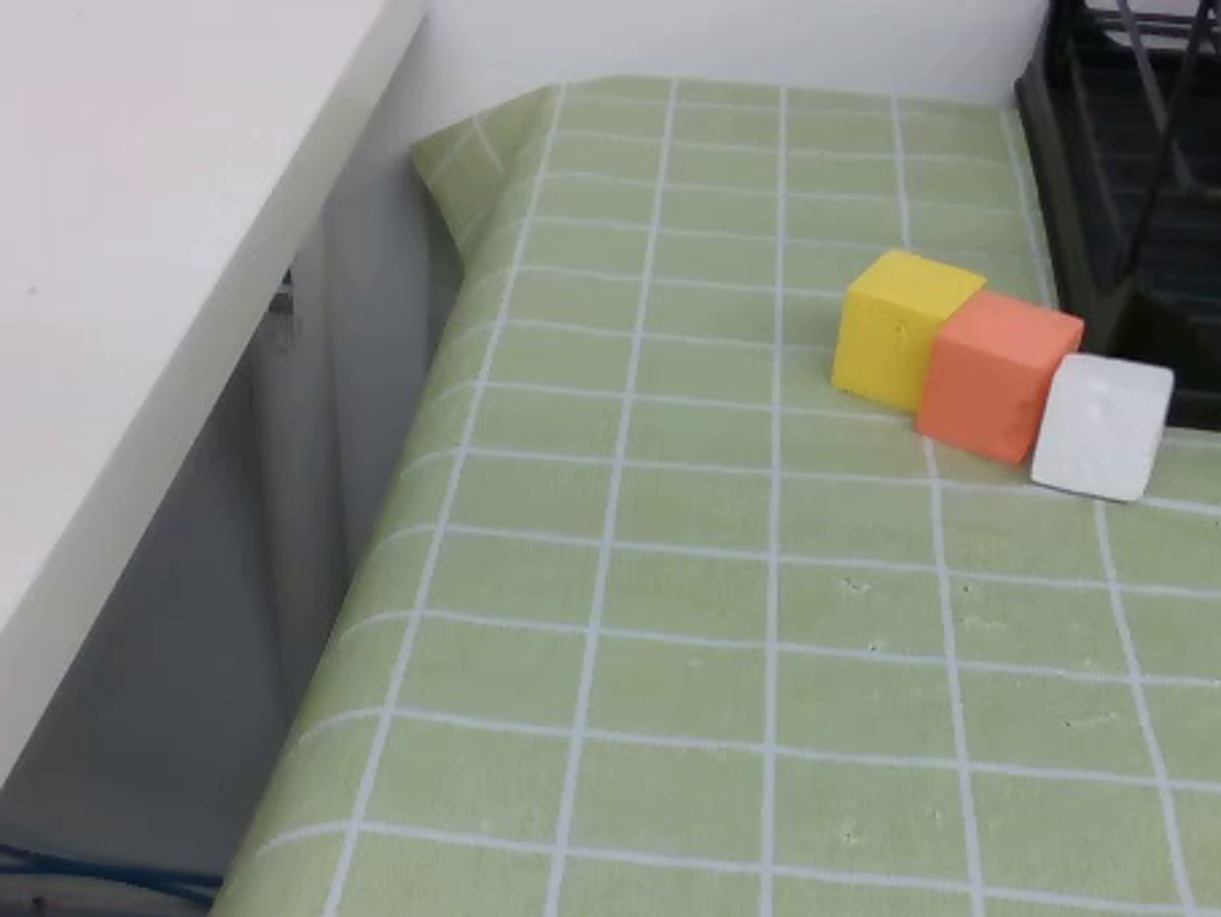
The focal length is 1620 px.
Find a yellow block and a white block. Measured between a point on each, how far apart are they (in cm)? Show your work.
Yellow block: at (904, 321), depth ≈ 51.0 cm
White block: at (1104, 423), depth ≈ 48.0 cm
Gap across the image ≈ 6.5 cm
Depth gap = 51.0 - 48.0 = 3.0 cm
Total distance = √(gap across the image² + depth gap²) = √(6.5² + 3.0²) = 7.2 cm
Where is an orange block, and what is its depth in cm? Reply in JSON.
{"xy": [996, 372], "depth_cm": 49.2}
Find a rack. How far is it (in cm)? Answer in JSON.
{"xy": [1190, 270], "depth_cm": 54.7}
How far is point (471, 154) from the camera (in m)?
0.74
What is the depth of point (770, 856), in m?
0.38
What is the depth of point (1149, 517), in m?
0.49
